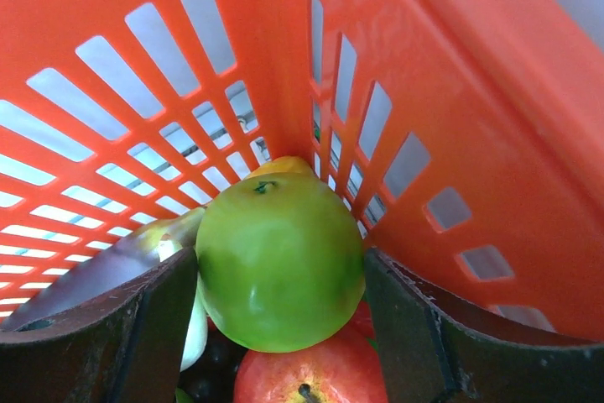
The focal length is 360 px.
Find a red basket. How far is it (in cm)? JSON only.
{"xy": [474, 109], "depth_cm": 6.1}
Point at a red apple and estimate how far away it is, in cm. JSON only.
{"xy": [328, 373], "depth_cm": 15.8}
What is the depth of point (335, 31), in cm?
9.3
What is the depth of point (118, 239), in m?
0.199
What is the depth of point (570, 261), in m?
0.060
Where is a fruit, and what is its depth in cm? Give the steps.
Position in the image: (278, 239)
Edges: (272, 174), (287, 351)
Size in pixels = sqrt((287 - 272)^2 + (351 - 174)^2) = 178 px
Real size: about 6.9 cm
Depth = focal length * real size / size in pixels = 360 * 6.9 / 178 = 14.0 cm
